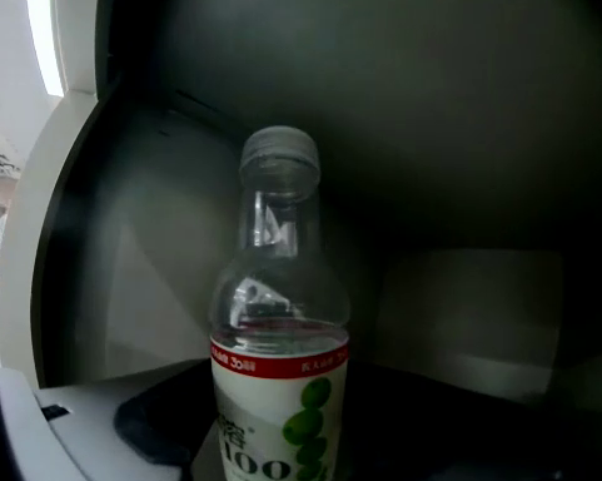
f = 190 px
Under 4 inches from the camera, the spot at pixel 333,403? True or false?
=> True.
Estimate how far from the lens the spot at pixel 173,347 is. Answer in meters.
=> 0.088 meters.
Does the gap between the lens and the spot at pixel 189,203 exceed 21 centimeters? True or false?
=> False.
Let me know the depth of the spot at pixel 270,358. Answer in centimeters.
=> 5.1 centimeters.
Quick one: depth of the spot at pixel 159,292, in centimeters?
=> 8.8 centimeters.
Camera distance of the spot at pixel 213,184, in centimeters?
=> 11.7 centimeters.
